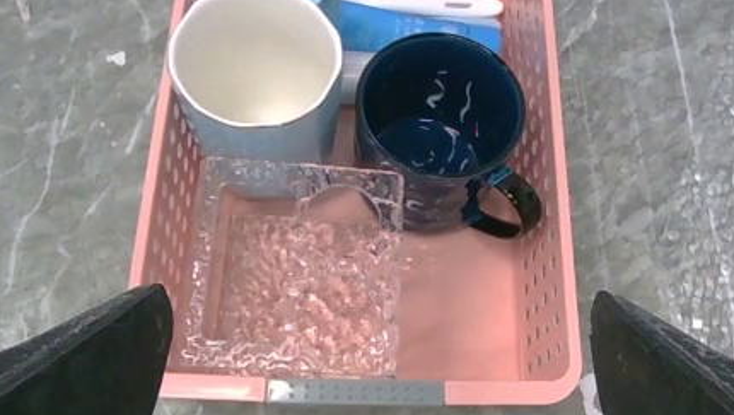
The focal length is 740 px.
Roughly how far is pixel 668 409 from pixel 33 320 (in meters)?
0.39

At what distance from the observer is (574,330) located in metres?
0.34

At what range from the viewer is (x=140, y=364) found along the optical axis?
13.6 cm

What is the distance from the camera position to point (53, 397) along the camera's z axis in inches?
4.11

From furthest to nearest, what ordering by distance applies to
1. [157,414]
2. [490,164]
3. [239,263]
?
[239,263] → [157,414] → [490,164]

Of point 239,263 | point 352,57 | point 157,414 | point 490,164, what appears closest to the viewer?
point 490,164

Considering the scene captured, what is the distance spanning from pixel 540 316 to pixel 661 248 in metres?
0.12

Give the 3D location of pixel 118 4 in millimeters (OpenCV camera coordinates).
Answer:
(-164, -135, 501)

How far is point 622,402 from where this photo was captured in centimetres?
12.3

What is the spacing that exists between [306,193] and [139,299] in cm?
24.4

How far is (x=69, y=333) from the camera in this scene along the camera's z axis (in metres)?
0.12

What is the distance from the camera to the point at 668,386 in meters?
0.10

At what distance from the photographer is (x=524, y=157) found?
0.43m

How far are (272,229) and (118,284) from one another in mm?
91

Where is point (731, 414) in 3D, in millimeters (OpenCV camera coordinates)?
(42, 24, 82)

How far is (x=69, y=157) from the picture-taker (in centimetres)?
45.4

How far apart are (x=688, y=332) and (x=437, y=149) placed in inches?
7.41

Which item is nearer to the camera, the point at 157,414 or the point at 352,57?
the point at 157,414

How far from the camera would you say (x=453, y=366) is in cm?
41.7

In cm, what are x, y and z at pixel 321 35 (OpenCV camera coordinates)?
(-2.2, -8.6, 37.2)

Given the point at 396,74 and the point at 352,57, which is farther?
the point at 352,57

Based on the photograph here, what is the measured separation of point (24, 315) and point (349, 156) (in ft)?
0.67

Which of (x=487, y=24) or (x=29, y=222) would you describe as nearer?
(x=29, y=222)
